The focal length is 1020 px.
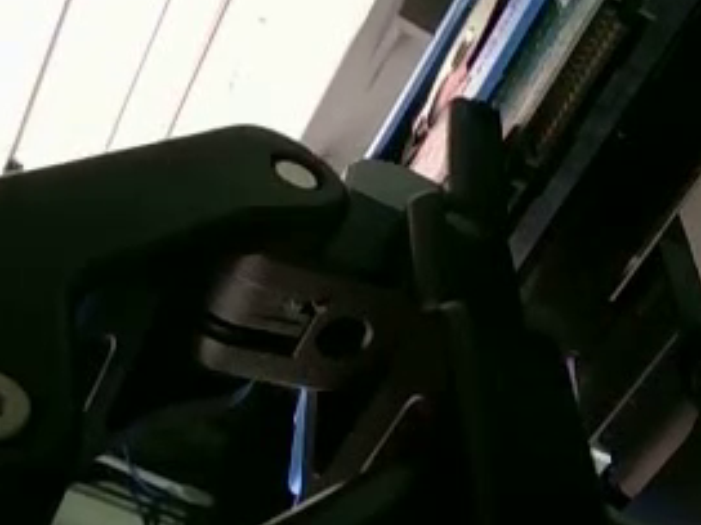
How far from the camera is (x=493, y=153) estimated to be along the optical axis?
0.131m

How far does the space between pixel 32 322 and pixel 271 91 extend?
0.412 meters

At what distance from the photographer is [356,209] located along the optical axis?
12.0 cm

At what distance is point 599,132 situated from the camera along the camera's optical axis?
12.6cm

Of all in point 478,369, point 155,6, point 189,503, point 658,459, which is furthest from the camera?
point 189,503

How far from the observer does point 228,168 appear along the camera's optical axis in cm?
10.8

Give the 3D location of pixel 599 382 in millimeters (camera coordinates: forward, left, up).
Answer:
(136, -34, -16)

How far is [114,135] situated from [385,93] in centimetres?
13.5

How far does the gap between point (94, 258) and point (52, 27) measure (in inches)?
16.67

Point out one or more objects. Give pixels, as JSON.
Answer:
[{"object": "disk", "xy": [645, 19]}]

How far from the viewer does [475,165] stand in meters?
0.128

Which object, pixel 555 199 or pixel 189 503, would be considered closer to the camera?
pixel 555 199

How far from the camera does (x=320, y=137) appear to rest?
19.03 inches

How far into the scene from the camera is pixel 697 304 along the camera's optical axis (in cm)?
13.1

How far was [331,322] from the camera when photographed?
112 mm

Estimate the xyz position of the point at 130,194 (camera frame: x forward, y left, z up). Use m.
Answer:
(0.099, 0.020, 0.006)

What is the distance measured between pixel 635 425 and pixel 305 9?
1.200 feet

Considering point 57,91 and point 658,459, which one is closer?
point 658,459
